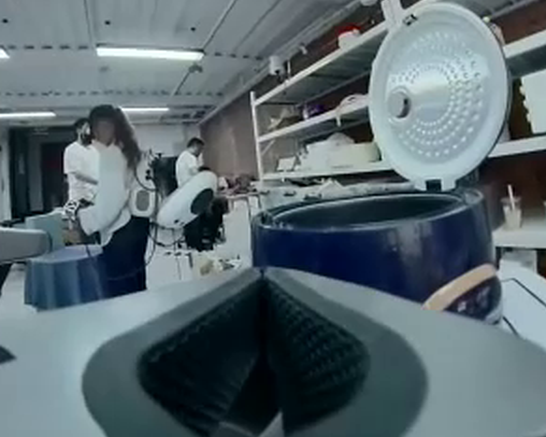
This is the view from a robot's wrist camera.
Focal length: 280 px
What's the camera's distance to the cooker located at (369, 239)? A rough figure will do. Answer in a sentence.
I'd estimate 22 centimeters.
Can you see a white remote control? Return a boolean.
False
